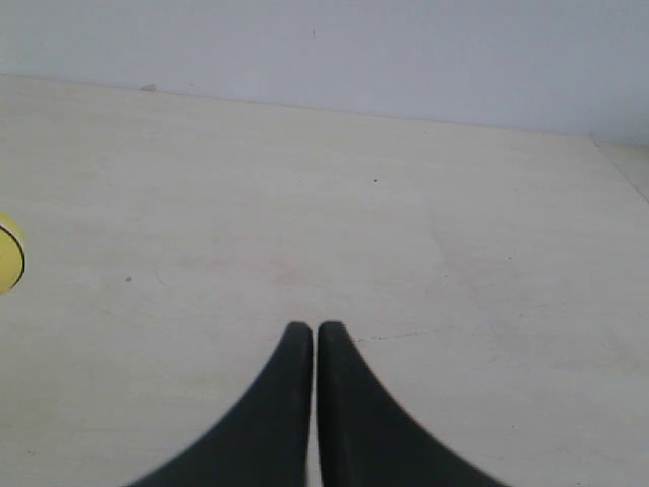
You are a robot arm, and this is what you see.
From the viewpoint of this photo, the spot at pixel (357, 70) is 65cm away.
The distance of the spot at pixel (210, 85) from the spot at pixel (344, 58) is about 18cm.
Measured in 3D, the distance from the spot at pixel (178, 331) to the spot at pixel (158, 158) is 25cm.
The estimated distance from the spot at pixel (629, 225) to the spot at pixel (357, 70) is 36cm.
The spot at pixel (158, 158) is at a depth of 53cm.
The range from the camera to the spot at pixel (344, 58) is 64cm.
